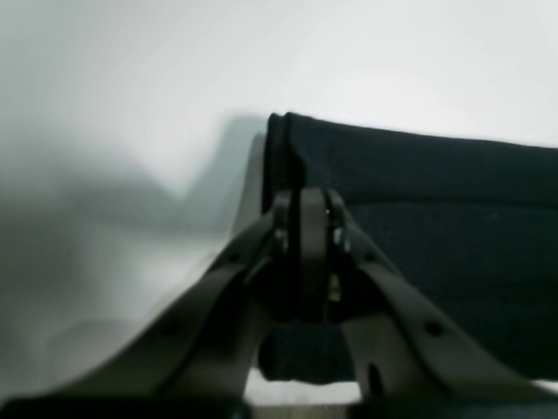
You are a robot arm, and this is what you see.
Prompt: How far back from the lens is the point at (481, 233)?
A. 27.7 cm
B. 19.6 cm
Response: B

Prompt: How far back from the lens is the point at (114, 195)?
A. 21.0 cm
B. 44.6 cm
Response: A

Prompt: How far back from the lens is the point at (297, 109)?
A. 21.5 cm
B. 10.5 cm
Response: A

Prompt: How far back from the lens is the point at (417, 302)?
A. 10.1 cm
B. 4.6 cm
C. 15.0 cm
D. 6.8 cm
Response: D

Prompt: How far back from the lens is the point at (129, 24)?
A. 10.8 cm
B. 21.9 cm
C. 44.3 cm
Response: B

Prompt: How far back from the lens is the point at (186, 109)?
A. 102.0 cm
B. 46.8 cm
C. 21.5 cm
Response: C

